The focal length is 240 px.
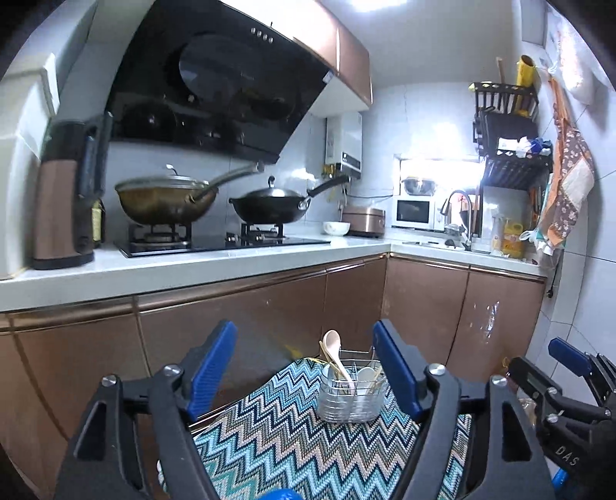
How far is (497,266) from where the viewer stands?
0.85 m

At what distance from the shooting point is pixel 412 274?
1147 millimetres

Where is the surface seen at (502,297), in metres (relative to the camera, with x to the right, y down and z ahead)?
(0.960, 0.187, 0.839)

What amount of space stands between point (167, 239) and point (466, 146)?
1903mm

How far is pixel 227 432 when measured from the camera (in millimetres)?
369

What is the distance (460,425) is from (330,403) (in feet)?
1.08

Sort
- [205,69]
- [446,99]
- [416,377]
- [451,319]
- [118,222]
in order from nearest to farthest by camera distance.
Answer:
[416,377]
[205,69]
[118,222]
[451,319]
[446,99]

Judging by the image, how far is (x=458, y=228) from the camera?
135.2 centimetres

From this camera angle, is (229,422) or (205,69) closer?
(229,422)

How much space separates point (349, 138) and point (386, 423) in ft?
5.56

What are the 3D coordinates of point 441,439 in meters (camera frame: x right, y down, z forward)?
(0.040, 0.053, 0.045)

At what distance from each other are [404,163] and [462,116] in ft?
2.18

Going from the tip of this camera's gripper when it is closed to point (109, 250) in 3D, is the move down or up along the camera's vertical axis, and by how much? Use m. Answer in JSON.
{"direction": "up", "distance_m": 0.057}

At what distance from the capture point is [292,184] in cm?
140.0

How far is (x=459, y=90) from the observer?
121.2 cm

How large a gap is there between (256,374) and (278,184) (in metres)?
1.04

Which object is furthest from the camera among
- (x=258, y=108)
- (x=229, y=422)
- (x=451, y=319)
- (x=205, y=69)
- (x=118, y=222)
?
(x=451, y=319)

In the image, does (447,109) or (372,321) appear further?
(447,109)

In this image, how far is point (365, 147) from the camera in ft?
5.88

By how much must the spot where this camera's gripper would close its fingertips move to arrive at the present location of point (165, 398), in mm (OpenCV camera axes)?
(-47, 13, -70)

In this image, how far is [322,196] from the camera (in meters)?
1.64

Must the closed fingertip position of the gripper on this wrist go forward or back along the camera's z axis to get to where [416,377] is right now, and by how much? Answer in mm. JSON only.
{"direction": "back", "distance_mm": 56}

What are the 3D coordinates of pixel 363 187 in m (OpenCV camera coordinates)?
(0.483, -0.593, 1.840)

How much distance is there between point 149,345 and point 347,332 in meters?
0.79

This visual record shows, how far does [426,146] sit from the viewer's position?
150.1 cm

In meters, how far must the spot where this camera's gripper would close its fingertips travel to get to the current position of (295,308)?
0.54

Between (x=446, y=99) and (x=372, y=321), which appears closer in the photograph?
(x=372, y=321)
